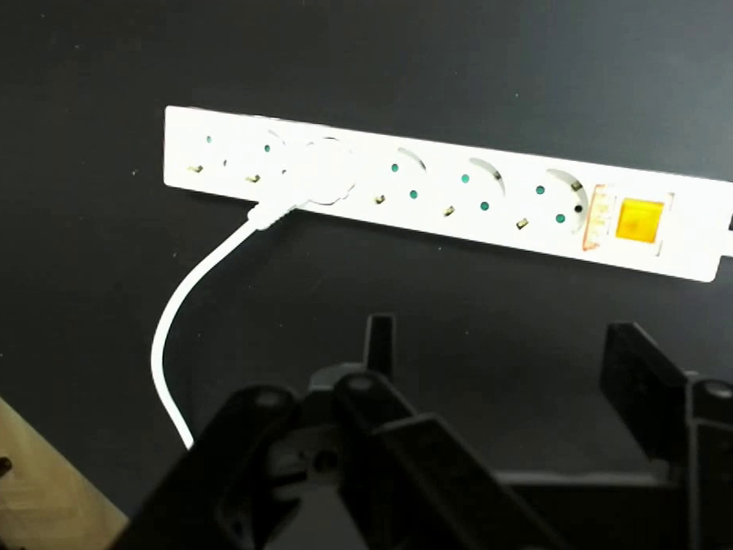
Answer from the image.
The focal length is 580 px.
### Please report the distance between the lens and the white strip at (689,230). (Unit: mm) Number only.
289

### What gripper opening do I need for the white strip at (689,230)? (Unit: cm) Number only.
5.0

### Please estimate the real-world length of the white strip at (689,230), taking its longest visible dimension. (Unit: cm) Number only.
34.0

